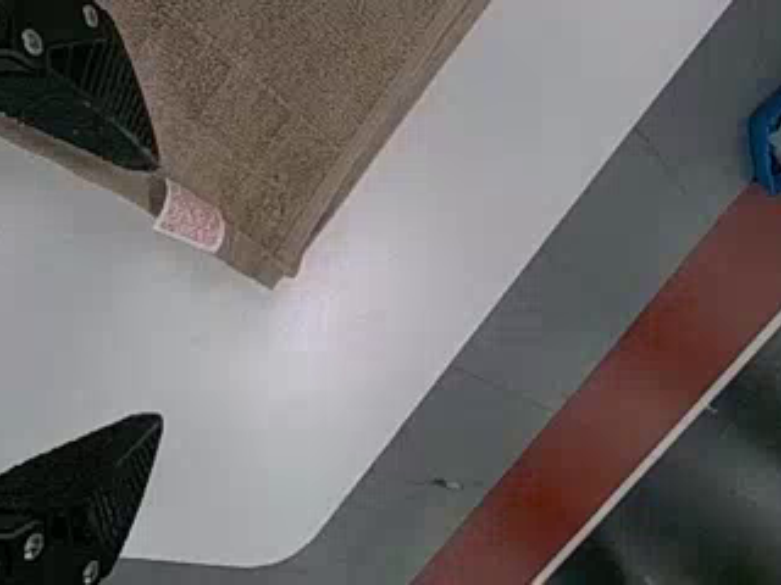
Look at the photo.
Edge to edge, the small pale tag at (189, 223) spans 1.8 cm.
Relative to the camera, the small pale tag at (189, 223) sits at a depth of 20.5 cm.
